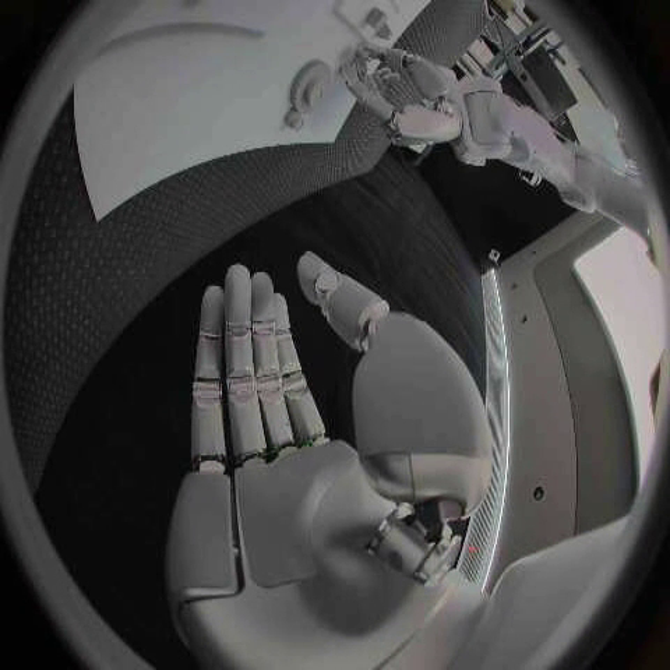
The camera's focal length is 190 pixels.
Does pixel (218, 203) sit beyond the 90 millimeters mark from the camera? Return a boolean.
True

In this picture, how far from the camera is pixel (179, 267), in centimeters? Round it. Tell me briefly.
The camera is separated from pixel (179, 267) by 21 centimeters.

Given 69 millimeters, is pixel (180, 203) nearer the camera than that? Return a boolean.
False

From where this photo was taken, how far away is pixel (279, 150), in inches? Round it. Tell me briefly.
Pixel (279, 150) lies at roughly 9 inches from the camera.

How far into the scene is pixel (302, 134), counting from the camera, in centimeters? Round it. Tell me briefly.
From the lens, pixel (302, 134) is about 23 centimeters away.

